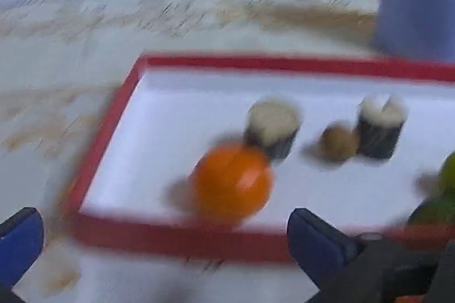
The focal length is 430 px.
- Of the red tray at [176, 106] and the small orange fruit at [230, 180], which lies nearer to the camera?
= small orange fruit
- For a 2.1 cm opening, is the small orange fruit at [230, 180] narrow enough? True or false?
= false
